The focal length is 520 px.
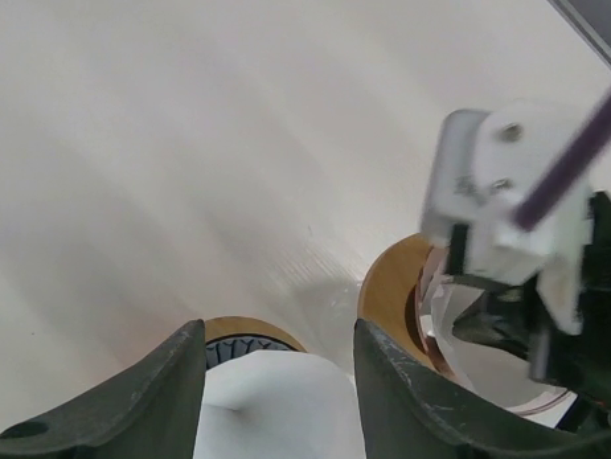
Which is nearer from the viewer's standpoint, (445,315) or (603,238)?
(603,238)

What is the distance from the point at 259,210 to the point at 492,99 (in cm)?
28.9

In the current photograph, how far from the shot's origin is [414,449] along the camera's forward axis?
7.9 cm

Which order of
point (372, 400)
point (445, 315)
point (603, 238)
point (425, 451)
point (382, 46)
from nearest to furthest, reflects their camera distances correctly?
1. point (425, 451)
2. point (372, 400)
3. point (603, 238)
4. point (445, 315)
5. point (382, 46)

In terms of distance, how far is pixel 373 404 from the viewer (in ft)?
0.372

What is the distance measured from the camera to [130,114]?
47.3cm

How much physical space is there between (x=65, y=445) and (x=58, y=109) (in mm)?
463

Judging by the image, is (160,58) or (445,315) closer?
(445,315)

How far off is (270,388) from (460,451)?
0.191m

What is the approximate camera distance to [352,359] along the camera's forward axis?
46.8 cm

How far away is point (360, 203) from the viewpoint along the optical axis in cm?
50.7

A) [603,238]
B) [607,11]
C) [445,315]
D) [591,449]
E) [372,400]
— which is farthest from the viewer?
[607,11]

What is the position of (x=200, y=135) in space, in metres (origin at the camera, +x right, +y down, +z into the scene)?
(-0.098, -0.087, 0.484)

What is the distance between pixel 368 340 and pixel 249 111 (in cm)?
40.8

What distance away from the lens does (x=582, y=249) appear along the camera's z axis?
193 millimetres

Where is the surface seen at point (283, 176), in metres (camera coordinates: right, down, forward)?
(-0.021, -0.050, 0.494)

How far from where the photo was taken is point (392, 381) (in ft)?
0.319

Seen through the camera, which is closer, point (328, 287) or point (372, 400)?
point (372, 400)

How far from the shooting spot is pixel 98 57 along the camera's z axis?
0.479 metres

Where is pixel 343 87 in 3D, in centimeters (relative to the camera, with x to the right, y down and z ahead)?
(3.7, -14.2, 53.3)

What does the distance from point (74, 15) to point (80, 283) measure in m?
0.252

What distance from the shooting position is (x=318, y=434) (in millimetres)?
237

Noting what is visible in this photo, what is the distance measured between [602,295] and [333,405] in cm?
12.2
